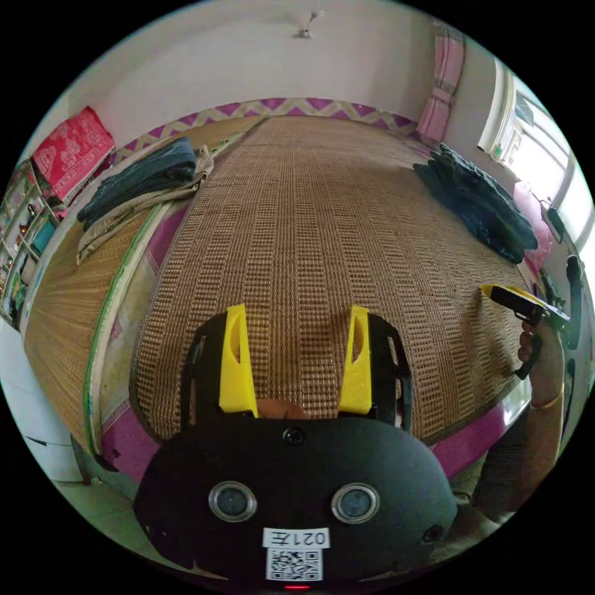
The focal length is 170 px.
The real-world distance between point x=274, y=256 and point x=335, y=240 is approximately 3.1 in.
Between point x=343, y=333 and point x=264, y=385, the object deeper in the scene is point x=343, y=333.
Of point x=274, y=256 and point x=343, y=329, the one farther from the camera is point x=274, y=256.
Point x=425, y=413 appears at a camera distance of 4.7 in.
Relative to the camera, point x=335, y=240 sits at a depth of 8.0 in.
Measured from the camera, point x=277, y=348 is 5.8 in away.
